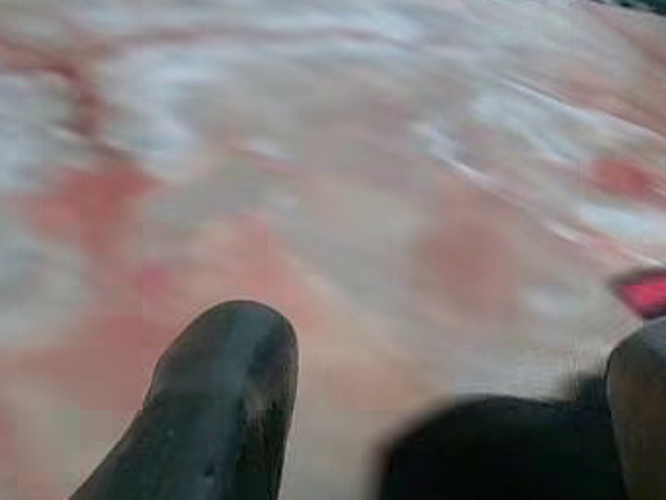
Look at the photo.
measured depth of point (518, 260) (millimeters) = 283
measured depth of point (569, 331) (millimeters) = 252
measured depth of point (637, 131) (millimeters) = 420
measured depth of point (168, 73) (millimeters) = 359
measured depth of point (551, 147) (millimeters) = 376
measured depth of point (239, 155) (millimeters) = 308
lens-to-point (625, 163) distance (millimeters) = 380
